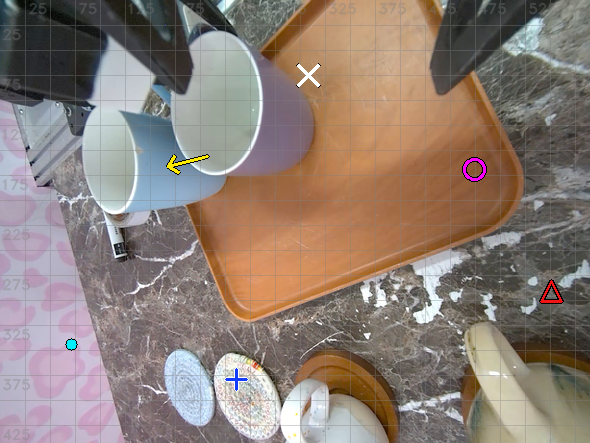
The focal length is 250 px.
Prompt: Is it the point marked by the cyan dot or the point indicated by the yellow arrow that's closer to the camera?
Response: point indicated by the yellow arrow

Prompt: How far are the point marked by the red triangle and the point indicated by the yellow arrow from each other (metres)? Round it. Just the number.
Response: 0.31

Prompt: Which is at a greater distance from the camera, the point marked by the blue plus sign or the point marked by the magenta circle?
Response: point marked by the blue plus sign

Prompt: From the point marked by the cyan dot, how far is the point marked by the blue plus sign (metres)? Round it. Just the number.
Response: 0.46

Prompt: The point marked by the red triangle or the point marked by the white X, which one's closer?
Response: point marked by the red triangle

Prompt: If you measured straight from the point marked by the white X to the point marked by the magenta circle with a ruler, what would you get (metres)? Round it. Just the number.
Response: 0.16

